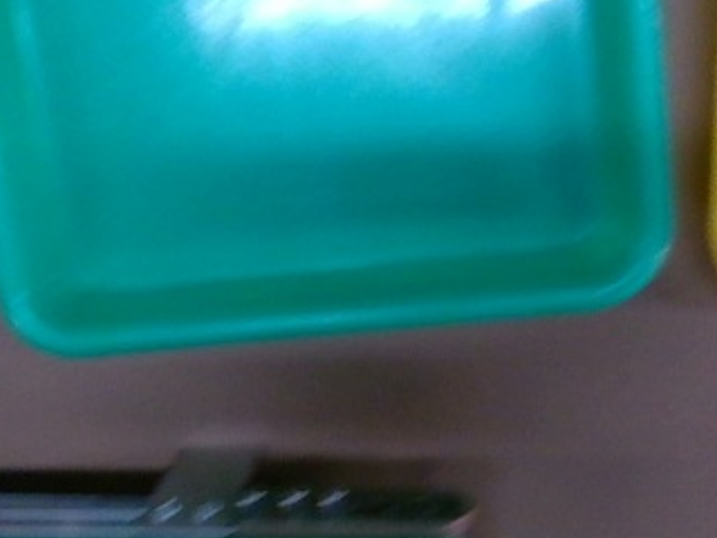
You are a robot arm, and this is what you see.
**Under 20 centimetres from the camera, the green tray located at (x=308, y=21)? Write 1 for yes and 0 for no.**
0

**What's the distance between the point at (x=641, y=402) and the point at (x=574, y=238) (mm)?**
72 millimetres

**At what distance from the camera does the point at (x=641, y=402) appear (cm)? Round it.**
34 centimetres

